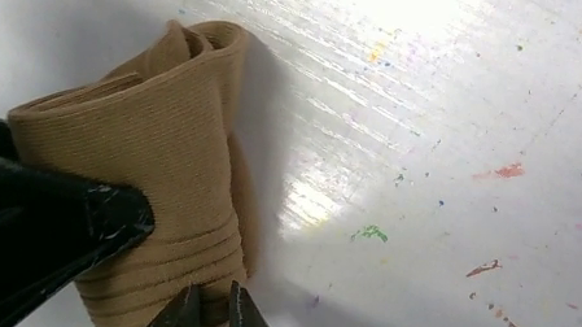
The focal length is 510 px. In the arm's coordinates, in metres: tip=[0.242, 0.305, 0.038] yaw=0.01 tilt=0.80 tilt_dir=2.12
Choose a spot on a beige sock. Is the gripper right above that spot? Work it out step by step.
Beige sock: at (148, 129)
Spot straight below the gripper: (221, 295)
Error right in the image ≈ -0.011 m
Error up in the image ≈ 0.049 m
Image right, in the arm's axes = (cos(yaw), sin(yaw)) = (cos(0.01), sin(0.01)) = (1.000, 0.010)
Image up, in the arm's axes = (-sin(yaw), cos(yaw)) = (-0.010, 1.000)
Move = error right × image right + error up × image up = -0.011 × (1.000, 0.010) + 0.049 × (-0.010, 1.000) = (-0.011, 0.049) m
Goal = tip + move = (0.242, 0.305) + (-0.011, 0.049) = (0.231, 0.354) m
Length of the move = √((-0.011)² + 0.049²) = 0.050 m
Lined up (within 0.02 m)? 0.050 ≥ 0.02, so no
